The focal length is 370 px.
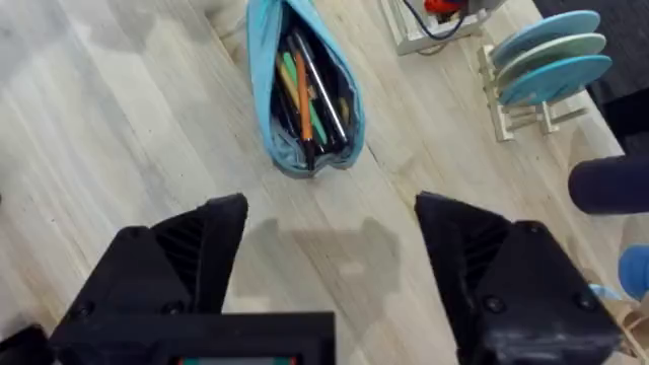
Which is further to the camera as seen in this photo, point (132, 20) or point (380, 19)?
point (380, 19)

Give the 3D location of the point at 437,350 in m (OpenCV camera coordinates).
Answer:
(0.131, 0.210, 0.449)

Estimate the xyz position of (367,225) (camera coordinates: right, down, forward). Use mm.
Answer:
(47, 59, 451)

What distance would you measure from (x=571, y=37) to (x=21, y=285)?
0.628 meters

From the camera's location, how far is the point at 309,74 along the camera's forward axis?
16.66 inches

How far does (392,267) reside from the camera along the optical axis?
0.451m

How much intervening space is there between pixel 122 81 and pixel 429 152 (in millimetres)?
376

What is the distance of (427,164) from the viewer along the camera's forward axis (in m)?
0.470

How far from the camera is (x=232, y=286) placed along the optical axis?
0.421 meters

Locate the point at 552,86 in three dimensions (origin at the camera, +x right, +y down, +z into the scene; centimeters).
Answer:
(26.1, -10.6, 43.4)

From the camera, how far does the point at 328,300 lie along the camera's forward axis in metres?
0.435

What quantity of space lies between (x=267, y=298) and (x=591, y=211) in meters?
0.432

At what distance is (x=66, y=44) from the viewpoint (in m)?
0.419

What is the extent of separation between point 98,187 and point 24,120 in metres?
0.107

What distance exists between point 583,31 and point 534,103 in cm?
10.0

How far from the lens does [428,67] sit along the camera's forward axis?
48.4cm

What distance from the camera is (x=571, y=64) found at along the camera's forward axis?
387mm

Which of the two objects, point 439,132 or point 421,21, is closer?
point 421,21

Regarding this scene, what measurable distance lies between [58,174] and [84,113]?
74mm

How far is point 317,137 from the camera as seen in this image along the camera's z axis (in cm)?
42.4

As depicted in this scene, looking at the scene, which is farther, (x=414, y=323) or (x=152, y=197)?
(x=414, y=323)
